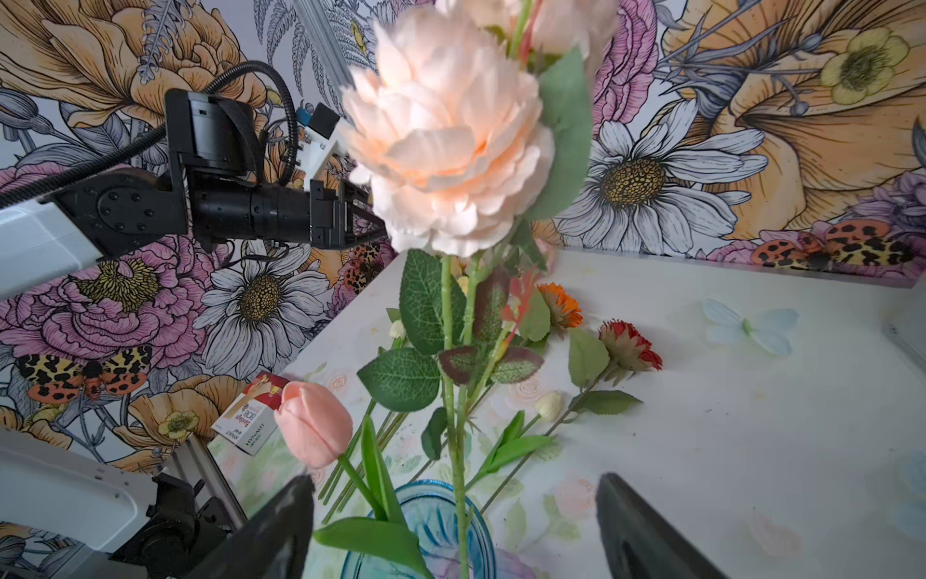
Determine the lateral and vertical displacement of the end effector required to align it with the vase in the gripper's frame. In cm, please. left by 2.1 and down by 12.2
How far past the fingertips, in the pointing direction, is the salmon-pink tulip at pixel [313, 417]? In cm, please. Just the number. 6.2
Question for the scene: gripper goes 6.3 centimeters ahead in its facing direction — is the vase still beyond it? Yes
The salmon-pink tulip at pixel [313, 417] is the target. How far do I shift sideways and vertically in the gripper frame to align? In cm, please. left by 7.4 and down by 3.6
